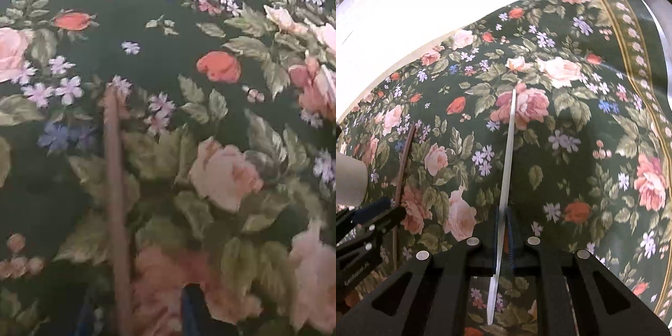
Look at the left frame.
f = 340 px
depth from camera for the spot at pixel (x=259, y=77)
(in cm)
Somewhere near 19.6 cm.
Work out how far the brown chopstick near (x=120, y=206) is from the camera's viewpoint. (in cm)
Roughly 14.1 cm.
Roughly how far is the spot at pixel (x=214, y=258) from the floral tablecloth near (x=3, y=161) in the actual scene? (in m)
Roughly 0.100 m in a straight line.
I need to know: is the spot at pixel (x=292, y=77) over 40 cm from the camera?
No.
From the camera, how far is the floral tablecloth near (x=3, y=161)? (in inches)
The depth is 5.4 in.
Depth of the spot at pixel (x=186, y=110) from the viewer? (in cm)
Its depth is about 17.1 cm.
